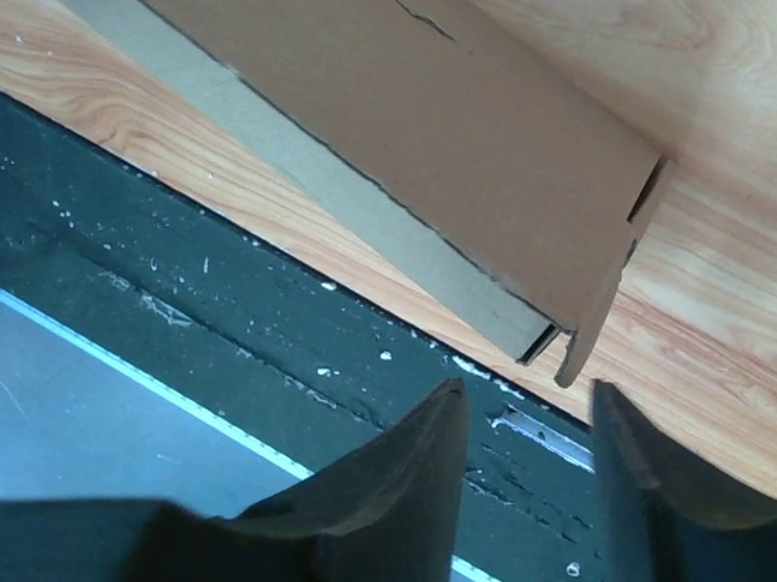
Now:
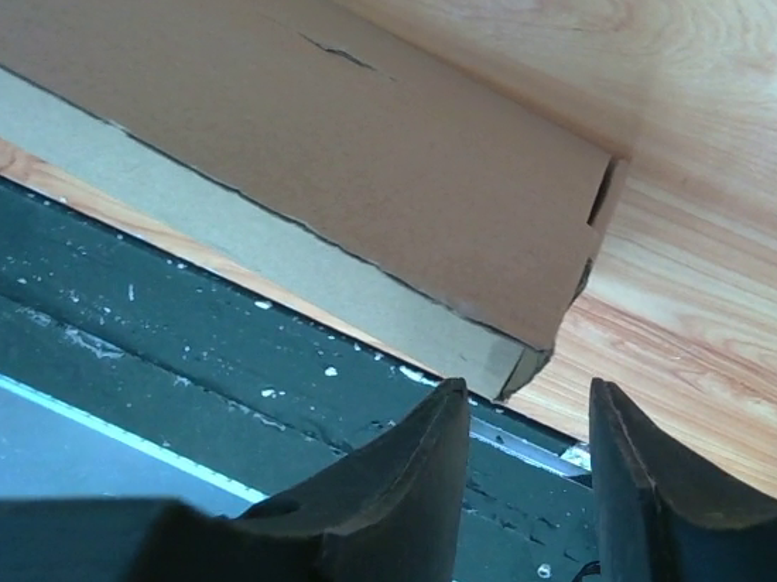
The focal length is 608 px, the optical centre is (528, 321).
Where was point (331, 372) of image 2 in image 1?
[386, 356]
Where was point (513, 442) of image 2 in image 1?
[555, 439]
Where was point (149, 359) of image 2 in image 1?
[215, 330]
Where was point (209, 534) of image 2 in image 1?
on the gripper
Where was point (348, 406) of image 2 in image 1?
[398, 390]
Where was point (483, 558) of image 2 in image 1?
[514, 552]
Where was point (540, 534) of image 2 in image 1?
[572, 532]
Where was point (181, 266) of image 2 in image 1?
[256, 243]
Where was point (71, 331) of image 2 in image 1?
[146, 297]
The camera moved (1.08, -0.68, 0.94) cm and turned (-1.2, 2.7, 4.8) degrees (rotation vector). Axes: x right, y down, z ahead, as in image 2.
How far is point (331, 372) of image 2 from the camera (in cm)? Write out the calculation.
Match in image 1: (386, 356)
Lens distortion: small
With the camera's turn undone = (386, 356) rotated by (1.2, -2.7, -4.8) degrees = (359, 357)
Disparity in x = 359 - 331 = 28 px
Pixels from centre = 359 - 528 = -169 px
Depth = (focal length × move right - pixels from centre × move ahead) / disparity = (608 × 1.08 - (-169) × 0.94) / 28 = (656.64 - (-158.86)) / 28 = 815.5 / 28 = 29.1 cm
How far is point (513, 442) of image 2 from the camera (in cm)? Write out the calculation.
Match in image 1: (555, 439)
Lens distortion: small
With the camera's turn undone = (555, 439) rotated by (1.2, -2.7, -4.8) degrees = (536, 424)
Disparity in x = 536 - 513 = 23 px
Pixels from centre = 536 - 528 = 8 px
Depth = (focal length × move right - pixels from centre × move ahead) / disparity = (608 × 1.08 - 8 × 0.94) / 23 = (656.64 - 7.52) / 23 = 649.12 / 23 = 28.2 cm
